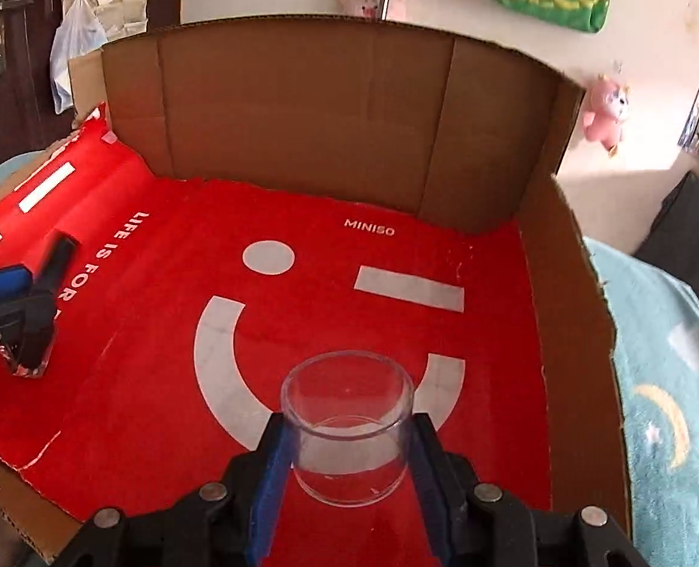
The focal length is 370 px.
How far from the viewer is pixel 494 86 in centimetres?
18.7

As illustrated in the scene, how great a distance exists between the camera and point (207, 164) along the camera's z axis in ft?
0.90

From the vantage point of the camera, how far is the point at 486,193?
0.23m

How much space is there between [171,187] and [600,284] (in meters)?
0.30

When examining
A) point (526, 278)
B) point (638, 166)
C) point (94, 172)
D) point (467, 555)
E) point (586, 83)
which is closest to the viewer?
point (467, 555)

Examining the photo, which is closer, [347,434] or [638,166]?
[347,434]

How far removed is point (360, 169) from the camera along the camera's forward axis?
25.1cm

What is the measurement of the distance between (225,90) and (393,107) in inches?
4.70

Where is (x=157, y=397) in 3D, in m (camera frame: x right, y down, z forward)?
(-0.087, 0.049, 0.144)

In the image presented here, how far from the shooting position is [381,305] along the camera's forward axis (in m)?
0.20

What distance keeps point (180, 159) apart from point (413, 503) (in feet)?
0.97

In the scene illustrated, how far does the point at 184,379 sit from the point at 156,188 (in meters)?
0.20

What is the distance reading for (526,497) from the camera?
0.359ft

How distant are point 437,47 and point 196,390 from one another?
0.23m

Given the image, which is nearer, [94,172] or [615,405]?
[615,405]

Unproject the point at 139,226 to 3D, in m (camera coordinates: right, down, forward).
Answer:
(-0.153, -0.046, 0.236)

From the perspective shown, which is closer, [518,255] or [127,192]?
[518,255]

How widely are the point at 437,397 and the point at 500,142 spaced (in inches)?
6.36

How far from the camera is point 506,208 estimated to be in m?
0.24

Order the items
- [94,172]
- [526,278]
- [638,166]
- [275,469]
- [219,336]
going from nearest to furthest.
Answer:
[275,469] → [219,336] → [526,278] → [94,172] → [638,166]

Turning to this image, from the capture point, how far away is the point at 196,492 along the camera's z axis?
0.217ft

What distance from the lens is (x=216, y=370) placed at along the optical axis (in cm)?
15.8

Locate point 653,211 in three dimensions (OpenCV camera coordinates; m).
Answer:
(1.109, -0.310, 0.992)
